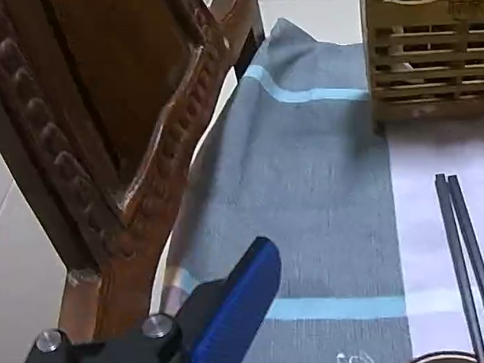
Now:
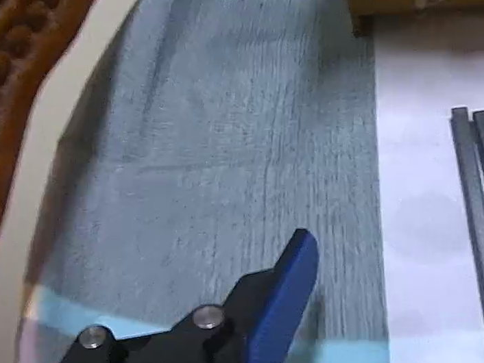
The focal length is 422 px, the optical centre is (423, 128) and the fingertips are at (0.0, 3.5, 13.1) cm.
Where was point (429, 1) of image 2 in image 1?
[421, 113]
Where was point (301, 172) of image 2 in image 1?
[349, 211]
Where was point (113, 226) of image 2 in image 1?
[227, 239]
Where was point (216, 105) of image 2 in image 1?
[290, 172]
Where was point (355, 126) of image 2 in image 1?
[379, 185]
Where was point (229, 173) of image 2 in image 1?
[304, 211]
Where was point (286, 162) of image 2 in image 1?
[339, 205]
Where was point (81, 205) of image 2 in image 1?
[204, 227]
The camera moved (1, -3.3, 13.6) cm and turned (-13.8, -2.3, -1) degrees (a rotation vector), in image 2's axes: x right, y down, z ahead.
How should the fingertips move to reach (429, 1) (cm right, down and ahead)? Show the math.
Match in image 1: (421, 113)
Lens distortion: small
Without the rotation = (421, 113) rotated by (13.8, 2.3, 1) degrees = (439, 8)
Parallax in x = 439 − 429 = 10 px
Pixels from centre = 439 − 423 = 16 px
Depth = (focal length × move right − pixels from centre × move ahead) ÷ parallax = (422 × 1 − 16 × 13.6) ÷ 10 = (422 − 217.6) ÷ 10 = 204.4 ÷ 10 = 20.4 cm
Right of the camera ≈ 0.3 cm
Down from the camera ≈ -6.3 cm
From the fingertips = (right, down, depth) − fingertips = (0.3, -6.3, 20.4) − (0.0, 3.5, 13.1) = (0.3, -9.8, 7.3) cm
Between the fingers? no
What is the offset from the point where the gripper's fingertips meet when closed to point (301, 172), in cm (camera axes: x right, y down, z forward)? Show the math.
Match in image 1: (349, 211)
Lens distortion: small
Without the rotation = (349, 211) rotated by (13.8, 2.3, 1) degrees = (367, 107)
Parallax in x = 367 − 301 = 66 px
Pixels from centre = 367 − 423 = -56 px
Depth = (focal length × move right − pixels from centre × move ahead) ÷ parallax = (422 × 1 − (-56) × 13.6) ÷ 66 = (422 − (-761.6)) ÷ 66 = 1183.6 ÷ 66 = 17.9 cm
Right of the camera ≈ -5.4 cm
Down from the camera ≈ 2.0 cm
From the fingertips = (right, down, depth) − fingertips = (-5.4, 2.0, 17.9) − (0.0, 3.5, 13.1) = (-5.4, -1.5, 4.8) cm
Between the fingers? no
